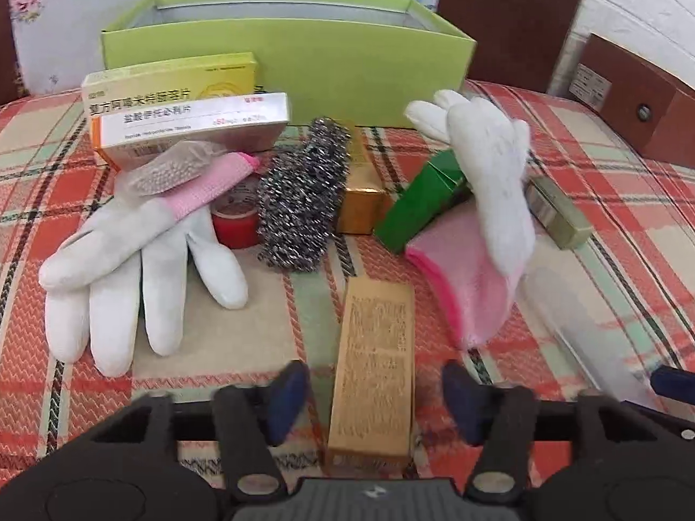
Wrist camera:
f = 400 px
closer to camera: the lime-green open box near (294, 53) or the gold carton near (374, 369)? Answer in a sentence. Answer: Of the two, the lime-green open box near (294, 53) and the gold carton near (374, 369), the one nearest the camera is the gold carton.
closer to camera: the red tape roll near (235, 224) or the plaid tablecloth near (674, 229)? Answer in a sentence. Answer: Of the two, the red tape roll near (235, 224) and the plaid tablecloth near (674, 229), the one nearest the camera is the red tape roll.
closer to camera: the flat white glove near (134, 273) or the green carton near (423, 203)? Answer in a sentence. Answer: Of the two, the flat white glove near (134, 273) and the green carton near (423, 203), the one nearest the camera is the flat white glove.
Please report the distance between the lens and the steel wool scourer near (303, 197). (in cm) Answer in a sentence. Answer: The range from the camera to the steel wool scourer near (303, 197) is 18.6 centimeters.
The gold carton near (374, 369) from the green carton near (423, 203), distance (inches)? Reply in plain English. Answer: Straight-line distance, the gold carton near (374, 369) to the green carton near (423, 203): 3.8 inches.
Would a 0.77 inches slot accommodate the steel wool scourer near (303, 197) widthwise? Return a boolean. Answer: false
